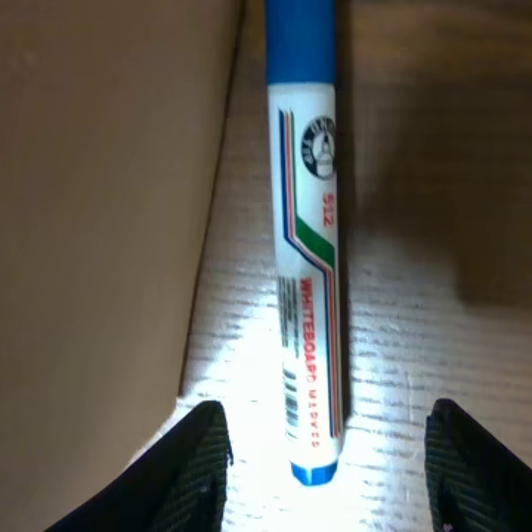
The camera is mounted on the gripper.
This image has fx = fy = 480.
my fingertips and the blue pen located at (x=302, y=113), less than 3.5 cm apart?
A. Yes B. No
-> B.
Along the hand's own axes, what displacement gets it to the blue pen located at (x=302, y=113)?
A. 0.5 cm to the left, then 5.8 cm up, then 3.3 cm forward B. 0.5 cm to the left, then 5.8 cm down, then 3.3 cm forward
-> A.
